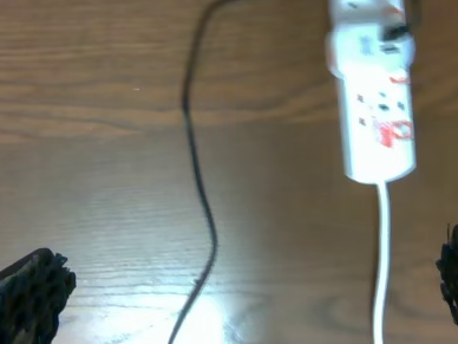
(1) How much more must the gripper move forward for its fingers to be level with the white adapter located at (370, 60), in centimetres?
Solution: approx. 25.6 centimetres
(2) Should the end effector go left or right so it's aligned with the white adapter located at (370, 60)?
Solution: right
